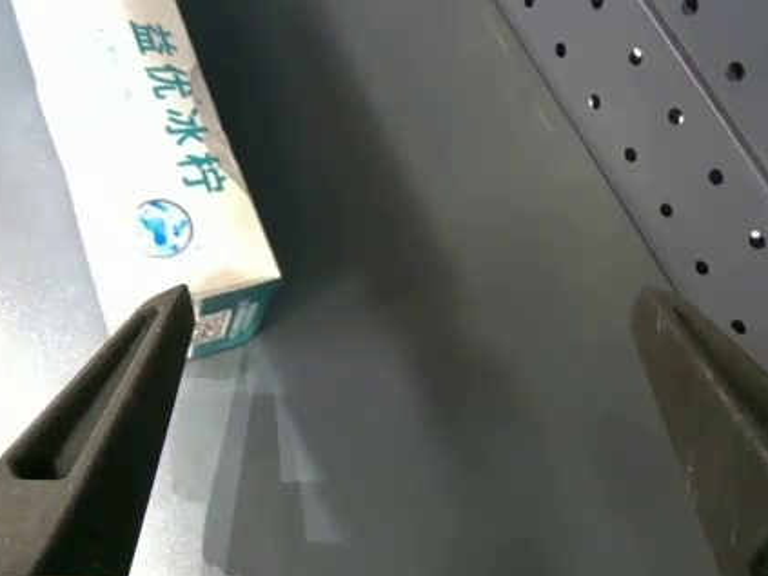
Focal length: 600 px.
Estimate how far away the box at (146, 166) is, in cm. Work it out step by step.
Actual span ~ 4.2 cm
Opposite edges: (70, 190), (228, 142)
Span in pixels = sqrt((228 - 70)**2 + (190 - 142)**2) = 165 px
Depth = focal length * actual span / span in pixels = 600 * 4.2 / 165 = 15.3 cm
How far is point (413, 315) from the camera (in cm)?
20.7
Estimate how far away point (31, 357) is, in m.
0.178
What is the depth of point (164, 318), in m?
0.117
